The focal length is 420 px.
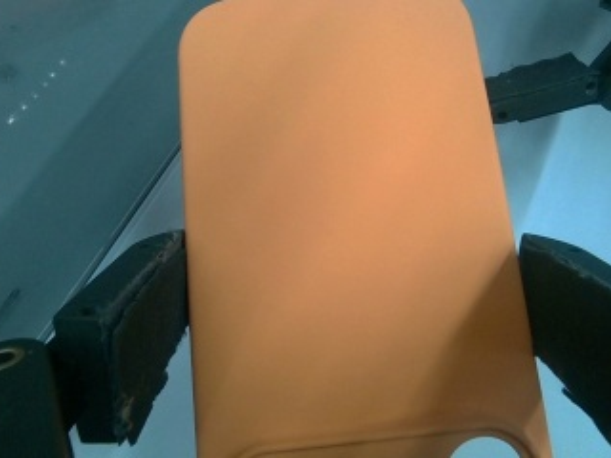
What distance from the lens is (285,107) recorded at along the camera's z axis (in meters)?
0.09

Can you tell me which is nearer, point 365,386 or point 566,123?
point 365,386

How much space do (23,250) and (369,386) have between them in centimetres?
14.4

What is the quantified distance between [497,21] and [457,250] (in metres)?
0.18

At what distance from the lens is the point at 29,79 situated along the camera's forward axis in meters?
0.18

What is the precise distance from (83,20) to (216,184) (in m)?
0.16

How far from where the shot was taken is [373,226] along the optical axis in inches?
3.34

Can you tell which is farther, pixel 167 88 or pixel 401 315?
pixel 167 88

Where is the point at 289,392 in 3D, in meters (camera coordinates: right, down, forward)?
(-0.003, 0.031, 0.079)

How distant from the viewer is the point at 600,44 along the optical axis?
0.21m

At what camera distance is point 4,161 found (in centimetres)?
16.8

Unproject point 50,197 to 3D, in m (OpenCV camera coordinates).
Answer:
(-0.100, -0.012, 0.164)

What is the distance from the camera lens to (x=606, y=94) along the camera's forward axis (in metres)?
0.13

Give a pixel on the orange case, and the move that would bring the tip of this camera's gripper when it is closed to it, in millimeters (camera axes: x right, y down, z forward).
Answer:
[344, 229], offset (-4, -7, -28)

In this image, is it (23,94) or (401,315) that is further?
(23,94)

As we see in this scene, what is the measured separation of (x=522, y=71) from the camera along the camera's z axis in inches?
5.76

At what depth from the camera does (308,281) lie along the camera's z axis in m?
0.08

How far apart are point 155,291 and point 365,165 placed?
4.8 cm
